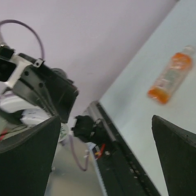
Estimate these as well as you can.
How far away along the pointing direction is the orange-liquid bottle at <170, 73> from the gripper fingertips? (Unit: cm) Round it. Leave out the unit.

30

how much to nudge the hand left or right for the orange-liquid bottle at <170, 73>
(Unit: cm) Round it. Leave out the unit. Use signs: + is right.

20

